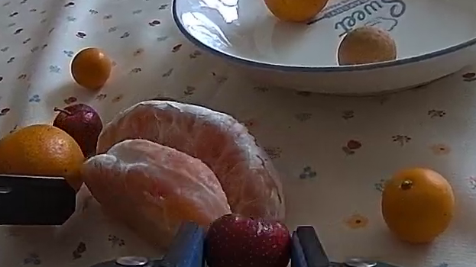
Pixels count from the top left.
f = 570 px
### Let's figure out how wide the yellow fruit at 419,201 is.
2.5 centimeters

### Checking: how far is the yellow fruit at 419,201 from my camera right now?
18.2 centimeters

